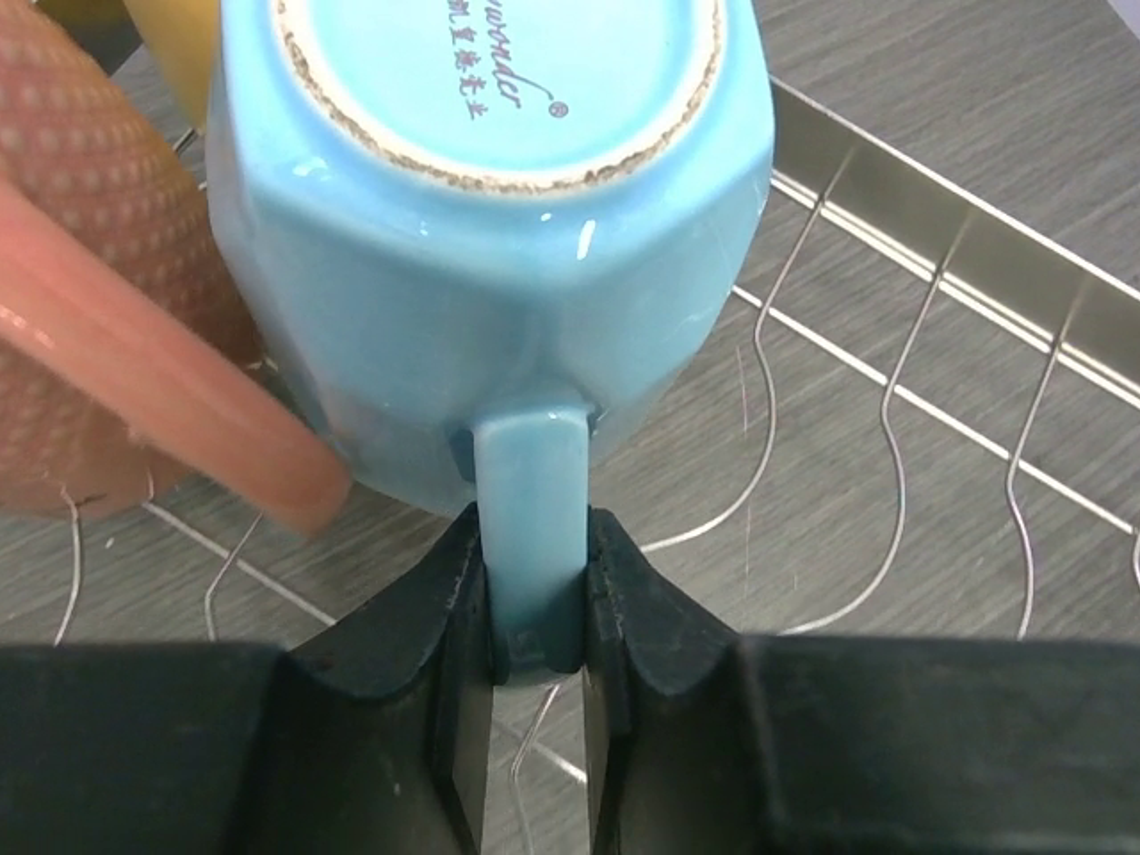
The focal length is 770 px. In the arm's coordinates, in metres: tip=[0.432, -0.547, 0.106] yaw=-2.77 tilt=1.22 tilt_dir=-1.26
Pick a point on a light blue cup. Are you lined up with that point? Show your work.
Light blue cup: pixel (488, 159)
Spot straight below the gripper: (535, 524)
Offset right in the picture ≈ -0.016 m
Offset up in the picture ≈ 0.019 m
Picture right, in the arm's axes = (cos(yaw), sin(yaw)) = (cos(-2.77), sin(-2.77)) = (-0.932, -0.363)
Picture up, in the arm's axes = (-sin(yaw), cos(yaw)) = (0.363, -0.932)
Move = offset right * picture right + offset up * picture up = -0.016 * (-0.932, -0.363) + 0.019 * (0.363, -0.932) = (0.022, -0.012) m
Target = tip + move = (0.432, -0.547) + (0.022, -0.012) = (0.454, -0.559) m
Distance to move = sqrt(0.022^2 + (-0.012)^2) = 0.025 m
Lined up (within 0.02 m)? 0.025 >= 0.02, so no
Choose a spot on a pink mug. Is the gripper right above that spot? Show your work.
Pink mug: pixel (27, 342)
Spot straight below the gripper: (535, 524)
Offset right in the picture ≈ -0.069 m
Offset up in the picture ≈ 0.008 m
Picture right, in the arm's axes = (cos(yaw), sin(yaw)) = (cos(-2.77), sin(-2.77)) = (-0.932, -0.363)
Picture up, in the arm's axes = (-sin(yaw), cos(yaw)) = (0.363, -0.932)
Move = offset right * picture right + offset up * picture up = -0.069 * (-0.932, -0.363) + 0.008 * (0.363, -0.932) = (0.067, 0.018) m
Target = tip + move = (0.432, -0.547) + (0.067, 0.018) = (0.499, -0.529) m
Distance to move = sqrt(0.067^2 + 0.018^2) = 0.069 m
Lined up (within 0.02 m)? 0.069 >= 0.02, so no
